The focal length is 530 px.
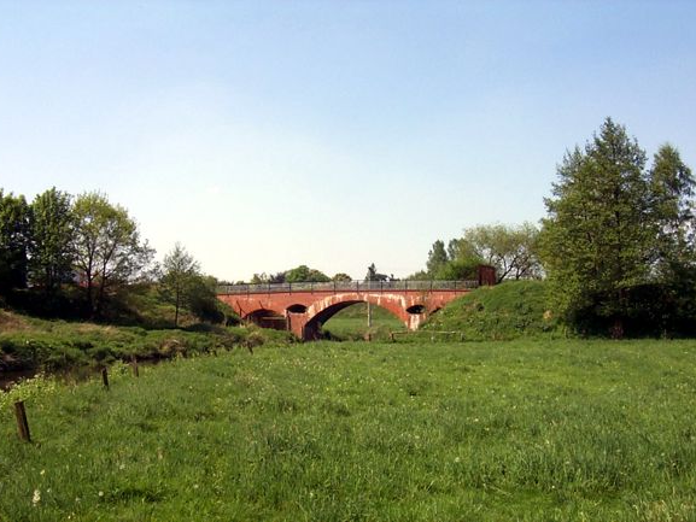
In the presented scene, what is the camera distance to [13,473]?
8330 mm

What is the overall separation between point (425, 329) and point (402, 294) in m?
9.39

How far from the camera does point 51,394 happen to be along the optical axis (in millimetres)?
16255

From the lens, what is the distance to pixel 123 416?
38.5ft

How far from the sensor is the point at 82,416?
12.7m

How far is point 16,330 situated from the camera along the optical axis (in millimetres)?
37520

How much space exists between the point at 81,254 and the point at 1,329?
12025 mm

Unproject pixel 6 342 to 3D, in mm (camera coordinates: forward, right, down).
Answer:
(30216, -19765, 4758)

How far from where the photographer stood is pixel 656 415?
11007 mm

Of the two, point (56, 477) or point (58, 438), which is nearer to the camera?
point (56, 477)

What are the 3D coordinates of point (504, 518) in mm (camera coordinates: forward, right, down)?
(6240, 1836, 3026)

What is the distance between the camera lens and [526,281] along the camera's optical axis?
1916 inches

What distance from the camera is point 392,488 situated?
7.18 m

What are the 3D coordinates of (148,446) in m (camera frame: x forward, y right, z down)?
(9.39, -3.56, 3.33)

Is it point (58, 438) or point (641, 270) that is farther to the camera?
point (641, 270)

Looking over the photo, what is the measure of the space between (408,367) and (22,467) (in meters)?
14.5

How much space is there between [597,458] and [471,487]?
1900 millimetres

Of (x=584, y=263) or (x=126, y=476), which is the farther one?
(x=584, y=263)

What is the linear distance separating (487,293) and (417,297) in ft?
27.9

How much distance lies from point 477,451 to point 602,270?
102ft

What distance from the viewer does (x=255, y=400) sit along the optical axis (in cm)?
1338

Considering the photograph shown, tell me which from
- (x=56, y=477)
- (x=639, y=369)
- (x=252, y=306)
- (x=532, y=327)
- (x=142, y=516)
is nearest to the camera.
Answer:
(x=142, y=516)

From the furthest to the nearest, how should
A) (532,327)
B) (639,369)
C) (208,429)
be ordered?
(532,327)
(639,369)
(208,429)
